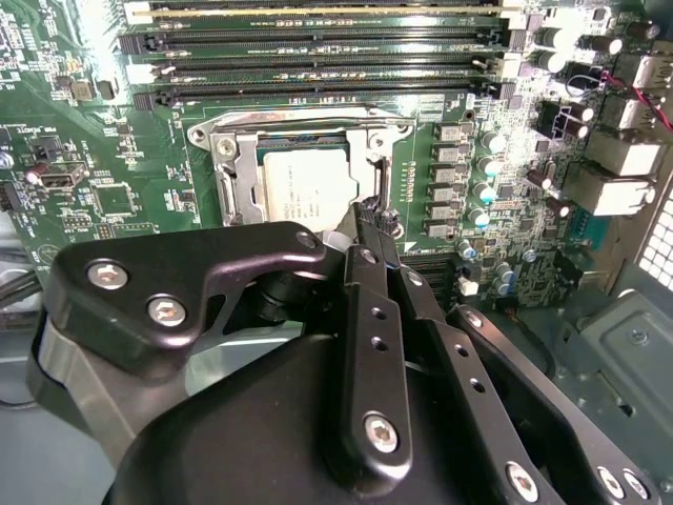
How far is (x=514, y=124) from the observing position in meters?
0.201

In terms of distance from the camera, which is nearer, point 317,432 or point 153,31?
point 317,432

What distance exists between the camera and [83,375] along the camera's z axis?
71 millimetres

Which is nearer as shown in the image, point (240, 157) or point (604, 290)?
point (240, 157)

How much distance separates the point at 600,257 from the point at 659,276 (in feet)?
0.114

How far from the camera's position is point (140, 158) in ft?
0.624

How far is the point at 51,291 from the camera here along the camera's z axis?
0.072 m

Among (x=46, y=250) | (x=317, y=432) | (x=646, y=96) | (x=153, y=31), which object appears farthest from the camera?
(x=46, y=250)

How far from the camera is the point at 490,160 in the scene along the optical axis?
7.97 inches

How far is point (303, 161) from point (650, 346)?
0.580 ft

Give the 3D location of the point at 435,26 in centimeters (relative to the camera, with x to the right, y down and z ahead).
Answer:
(4.2, -9.3, 17.2)

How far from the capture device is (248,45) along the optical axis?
0.553ft

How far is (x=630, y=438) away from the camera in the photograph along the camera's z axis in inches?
7.08

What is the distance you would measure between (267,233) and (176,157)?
0.106 m

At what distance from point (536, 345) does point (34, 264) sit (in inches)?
10.82

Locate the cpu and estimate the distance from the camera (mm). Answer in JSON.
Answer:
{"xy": [302, 182], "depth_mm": 196}

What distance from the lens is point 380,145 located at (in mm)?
193

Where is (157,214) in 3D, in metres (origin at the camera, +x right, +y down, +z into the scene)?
(-0.088, -0.017, 0.205)
